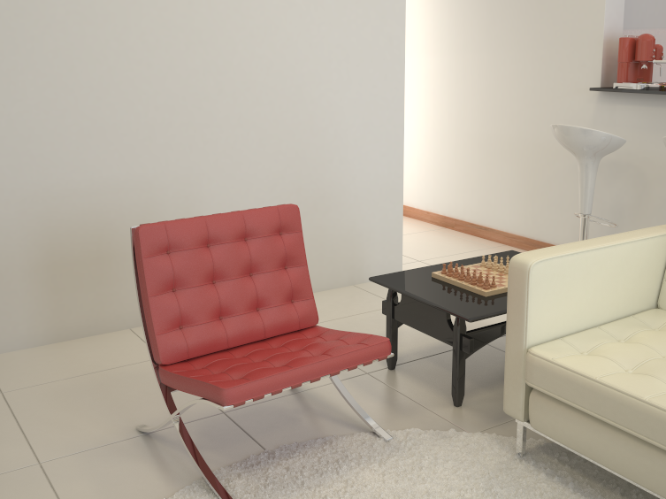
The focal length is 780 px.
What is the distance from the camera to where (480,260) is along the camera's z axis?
3839mm

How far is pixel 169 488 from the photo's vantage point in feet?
8.79

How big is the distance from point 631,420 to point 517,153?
3.59 m

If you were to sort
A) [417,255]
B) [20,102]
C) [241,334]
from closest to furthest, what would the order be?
[241,334] < [20,102] < [417,255]

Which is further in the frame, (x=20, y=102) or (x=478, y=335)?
(x=20, y=102)

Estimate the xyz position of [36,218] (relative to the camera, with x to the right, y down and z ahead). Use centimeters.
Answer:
(-141, -15, 381)

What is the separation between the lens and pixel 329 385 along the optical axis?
11.3ft

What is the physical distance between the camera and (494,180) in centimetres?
589

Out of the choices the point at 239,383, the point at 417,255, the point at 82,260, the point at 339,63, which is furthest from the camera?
the point at 417,255

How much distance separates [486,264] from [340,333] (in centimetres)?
95

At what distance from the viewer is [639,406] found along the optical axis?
2270 millimetres

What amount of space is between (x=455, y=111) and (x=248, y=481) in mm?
4138

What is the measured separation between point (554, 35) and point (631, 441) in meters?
3.56

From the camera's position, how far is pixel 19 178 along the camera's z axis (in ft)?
12.2

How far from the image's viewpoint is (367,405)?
3257 mm

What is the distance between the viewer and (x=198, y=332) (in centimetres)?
291

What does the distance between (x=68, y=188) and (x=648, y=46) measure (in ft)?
11.1

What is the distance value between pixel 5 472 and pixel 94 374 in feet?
2.72

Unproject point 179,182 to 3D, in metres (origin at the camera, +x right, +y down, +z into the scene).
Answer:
(-0.81, -0.35, 4.15)

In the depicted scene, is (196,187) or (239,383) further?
(196,187)

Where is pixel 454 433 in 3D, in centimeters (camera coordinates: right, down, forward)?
(46, 69, 300)

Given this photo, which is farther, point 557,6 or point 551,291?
point 557,6

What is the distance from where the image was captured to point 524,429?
110 inches
